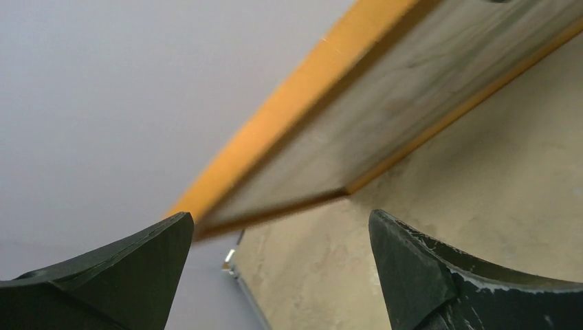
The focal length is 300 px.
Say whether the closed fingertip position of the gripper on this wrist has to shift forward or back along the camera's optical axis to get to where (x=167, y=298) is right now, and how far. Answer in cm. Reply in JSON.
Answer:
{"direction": "back", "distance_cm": 3.0}

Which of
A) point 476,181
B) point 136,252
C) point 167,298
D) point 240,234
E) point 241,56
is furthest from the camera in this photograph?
point 240,234

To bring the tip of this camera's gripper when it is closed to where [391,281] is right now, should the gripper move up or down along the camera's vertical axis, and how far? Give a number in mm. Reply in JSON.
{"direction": "down", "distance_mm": 20}

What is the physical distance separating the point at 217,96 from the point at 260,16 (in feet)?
0.574

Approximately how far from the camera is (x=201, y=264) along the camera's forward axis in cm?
69.7

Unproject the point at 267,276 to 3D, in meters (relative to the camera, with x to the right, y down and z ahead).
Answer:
(-0.057, 0.216, 0.585)

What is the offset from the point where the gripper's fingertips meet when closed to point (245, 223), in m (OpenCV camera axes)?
(-0.041, 0.028, 0.138)

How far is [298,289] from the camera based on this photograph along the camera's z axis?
0.513m

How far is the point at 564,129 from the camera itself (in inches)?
12.06

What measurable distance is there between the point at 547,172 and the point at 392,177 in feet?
0.600

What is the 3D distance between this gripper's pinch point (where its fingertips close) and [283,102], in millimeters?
59

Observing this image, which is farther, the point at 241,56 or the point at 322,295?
the point at 241,56

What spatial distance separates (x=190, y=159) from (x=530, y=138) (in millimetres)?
548

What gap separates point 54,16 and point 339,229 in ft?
1.750

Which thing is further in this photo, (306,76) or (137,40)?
(137,40)

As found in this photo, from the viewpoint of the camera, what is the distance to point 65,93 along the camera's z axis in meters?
0.461

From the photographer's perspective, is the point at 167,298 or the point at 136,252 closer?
the point at 136,252

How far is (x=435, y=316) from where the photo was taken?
82 millimetres

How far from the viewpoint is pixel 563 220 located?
285mm

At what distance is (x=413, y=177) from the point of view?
418mm

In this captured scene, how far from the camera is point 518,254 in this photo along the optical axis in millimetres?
302

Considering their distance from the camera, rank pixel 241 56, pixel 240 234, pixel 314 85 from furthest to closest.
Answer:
pixel 240 234 → pixel 241 56 → pixel 314 85

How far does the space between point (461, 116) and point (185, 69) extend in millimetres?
459

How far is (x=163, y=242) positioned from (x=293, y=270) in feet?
1.482

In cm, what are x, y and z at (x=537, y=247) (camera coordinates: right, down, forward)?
(24.2, 8.0, 29.2)

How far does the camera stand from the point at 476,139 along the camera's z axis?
14.51 inches

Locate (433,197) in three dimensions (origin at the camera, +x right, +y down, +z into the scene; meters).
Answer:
(0.181, 0.039, 0.387)
